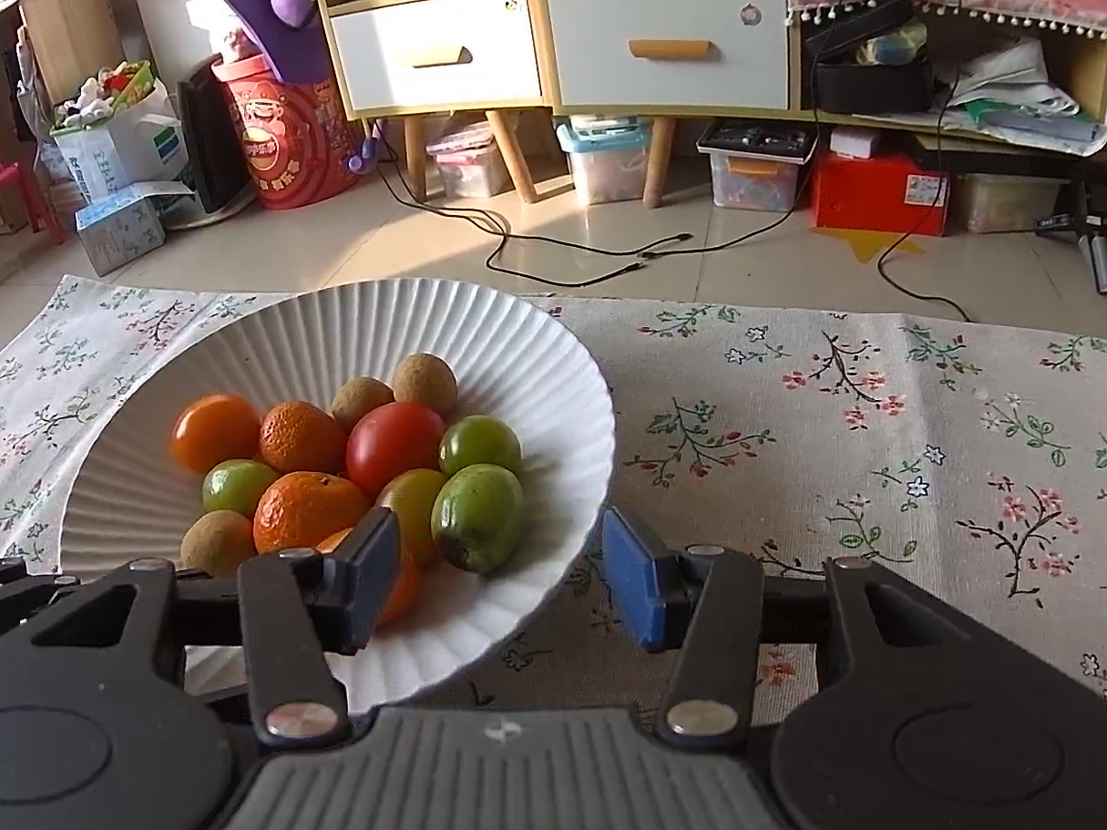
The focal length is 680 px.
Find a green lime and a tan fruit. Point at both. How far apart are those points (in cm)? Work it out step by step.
Green lime: at (472, 442), depth ≈ 21.4 cm
Tan fruit: at (422, 380), depth ≈ 24.8 cm
Difference across the image ≈ 2.7 cm
Depth difference = 24.8 - 21.4 = 3.4 cm
Straight-line distance = √(difference across the image² + depth difference²) = √(2.7² + 3.4²) = 4.3 cm
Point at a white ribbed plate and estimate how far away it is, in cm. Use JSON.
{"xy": [517, 363], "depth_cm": 25.9}
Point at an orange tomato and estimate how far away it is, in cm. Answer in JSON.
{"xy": [214, 429], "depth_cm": 24.0}
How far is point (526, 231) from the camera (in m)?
1.105
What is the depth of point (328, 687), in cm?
6.0
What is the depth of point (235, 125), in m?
1.274
